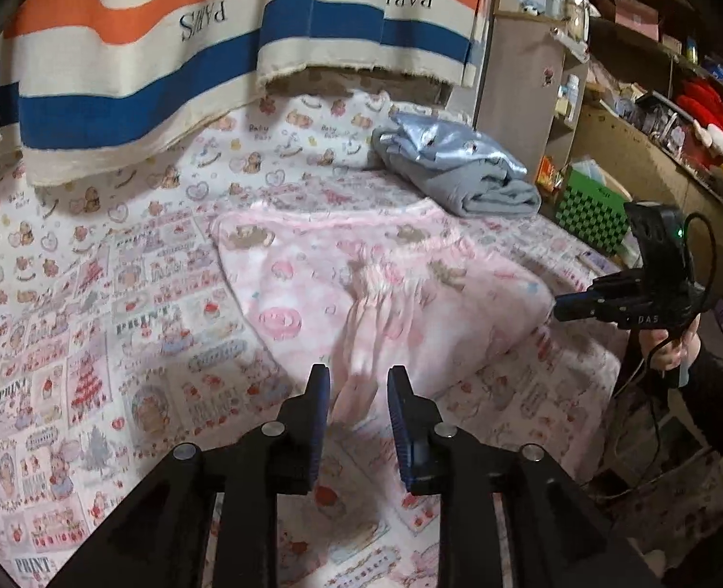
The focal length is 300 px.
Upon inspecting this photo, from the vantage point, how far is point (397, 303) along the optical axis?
207mm

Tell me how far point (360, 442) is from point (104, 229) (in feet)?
1.40

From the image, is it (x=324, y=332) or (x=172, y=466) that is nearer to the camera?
(x=172, y=466)

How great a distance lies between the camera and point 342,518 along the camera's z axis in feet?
0.38

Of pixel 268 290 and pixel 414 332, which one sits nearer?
pixel 414 332

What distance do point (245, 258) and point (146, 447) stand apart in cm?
16.5

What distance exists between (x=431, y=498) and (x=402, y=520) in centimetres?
2.1

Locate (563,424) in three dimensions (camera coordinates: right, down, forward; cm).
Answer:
(15.8, 10.1, 17.4)

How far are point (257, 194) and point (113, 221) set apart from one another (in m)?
0.23

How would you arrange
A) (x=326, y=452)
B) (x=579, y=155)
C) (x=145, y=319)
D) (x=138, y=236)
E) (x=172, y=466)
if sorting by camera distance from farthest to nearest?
(x=579, y=155), (x=138, y=236), (x=145, y=319), (x=326, y=452), (x=172, y=466)

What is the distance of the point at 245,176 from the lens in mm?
410

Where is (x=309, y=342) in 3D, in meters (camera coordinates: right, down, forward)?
(-0.037, 0.034, 0.204)

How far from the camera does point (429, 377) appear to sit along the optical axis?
0.18 m

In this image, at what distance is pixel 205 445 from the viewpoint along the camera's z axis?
13.3cm

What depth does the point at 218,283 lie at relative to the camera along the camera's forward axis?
23.9 cm

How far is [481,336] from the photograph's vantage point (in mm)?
203

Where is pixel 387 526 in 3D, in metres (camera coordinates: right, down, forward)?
(0.014, 0.120, 0.118)

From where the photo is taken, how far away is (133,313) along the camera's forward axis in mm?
196

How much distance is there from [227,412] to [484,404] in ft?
0.54

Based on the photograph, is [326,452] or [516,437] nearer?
[326,452]

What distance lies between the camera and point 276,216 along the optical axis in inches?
11.87

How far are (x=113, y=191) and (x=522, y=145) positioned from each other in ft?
2.67

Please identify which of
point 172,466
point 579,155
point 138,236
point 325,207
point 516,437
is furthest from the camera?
point 579,155
